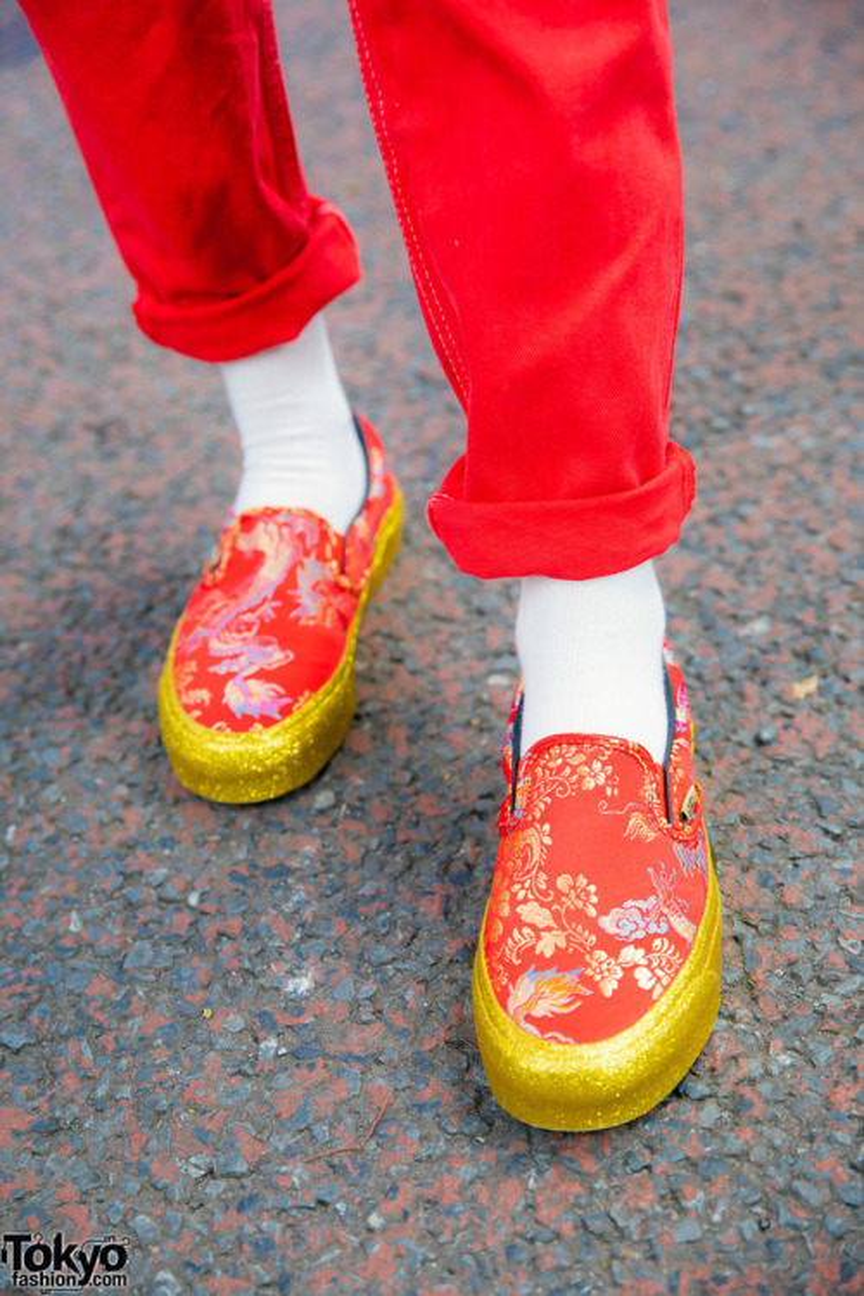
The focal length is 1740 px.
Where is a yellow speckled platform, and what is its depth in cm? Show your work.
Position in the image: (280, 740)
Opposite edges: (201, 795), (401, 498)
Size in pixels = sqrt((401 - 201)^2 + (795 - 498)^2) = 358 px
True size: about 19.1 cm
Depth = focal length * true size / size in pixels = 1740 * 19.1 / 358 = 92.8 cm
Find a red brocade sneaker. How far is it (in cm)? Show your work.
Position in the image: (598, 928)
Opposite edges: (578, 1129), (667, 645)
Size in pixels = sqrt((667 - 578)^2 + (1129 - 645)^2) = 492 px
True size: about 22.1 cm
Depth = focal length * true size / size in pixels = 1740 * 22.1 / 492 = 78.2 cm
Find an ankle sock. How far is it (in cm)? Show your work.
Position in the image: (296, 431)
Opposite edges: (277, 348), (339, 533)
Size in pixels = sqrt((339 - 277)^2 + (533 - 348)^2) = 195 px
True size: about 11.1 cm
Depth = focal length * true size / size in pixels = 1740 * 11.1 / 195 = 99.0 cm
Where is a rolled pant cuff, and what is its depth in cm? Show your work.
Position in the image: (562, 526)
Opposite edges: (441, 540), (686, 512)
Size in pixels = sqrt((686 - 441)^2 + (540 - 512)^2) = 247 px
True size: about 10.6 cm
Depth = focal length * true size / size in pixels = 1740 * 10.6 / 247 = 74.7 cm
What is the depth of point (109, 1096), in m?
0.821
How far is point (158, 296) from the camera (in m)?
0.928
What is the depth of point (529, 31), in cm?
67.2
